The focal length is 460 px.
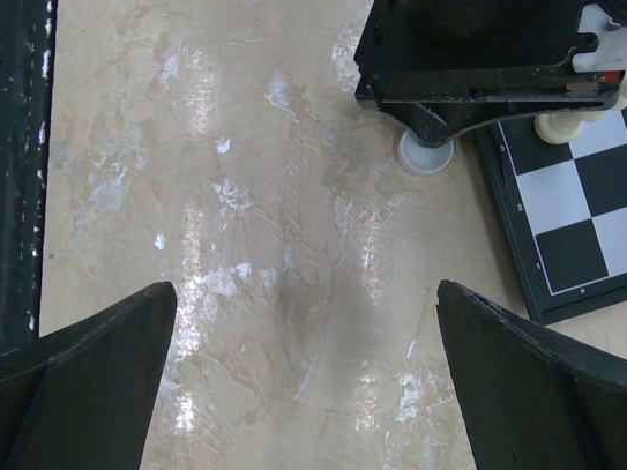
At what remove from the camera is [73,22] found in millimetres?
280

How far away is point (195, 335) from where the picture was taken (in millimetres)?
273

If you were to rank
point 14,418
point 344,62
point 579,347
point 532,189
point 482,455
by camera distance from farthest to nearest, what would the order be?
point 344,62
point 532,189
point 482,455
point 579,347
point 14,418

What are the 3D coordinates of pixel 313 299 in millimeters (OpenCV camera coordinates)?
(0, 39, 276)

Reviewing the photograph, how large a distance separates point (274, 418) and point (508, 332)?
20.6cm

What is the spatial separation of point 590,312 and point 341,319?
0.14 meters

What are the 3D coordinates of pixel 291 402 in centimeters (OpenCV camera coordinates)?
(-1.3, 10.1, 27.3)

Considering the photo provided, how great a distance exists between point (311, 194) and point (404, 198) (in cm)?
5.7

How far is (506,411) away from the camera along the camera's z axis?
9.7cm

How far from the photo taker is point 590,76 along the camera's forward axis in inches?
5.80

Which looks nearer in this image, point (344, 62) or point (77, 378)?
point (77, 378)

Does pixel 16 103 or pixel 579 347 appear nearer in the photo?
pixel 579 347

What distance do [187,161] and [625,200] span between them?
0.26 m

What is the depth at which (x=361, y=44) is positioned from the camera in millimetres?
198

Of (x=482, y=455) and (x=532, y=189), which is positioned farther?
(x=532, y=189)

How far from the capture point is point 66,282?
0.896ft

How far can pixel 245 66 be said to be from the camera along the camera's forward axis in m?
0.28

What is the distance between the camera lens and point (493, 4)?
145mm

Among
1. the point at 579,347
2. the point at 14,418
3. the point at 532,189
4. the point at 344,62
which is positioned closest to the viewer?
the point at 14,418

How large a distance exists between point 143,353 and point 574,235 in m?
0.24

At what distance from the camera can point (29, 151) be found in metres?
0.27

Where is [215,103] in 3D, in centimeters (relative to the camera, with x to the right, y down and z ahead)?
(-6.1, -8.1, 28.0)

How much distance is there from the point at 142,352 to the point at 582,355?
10.4 centimetres
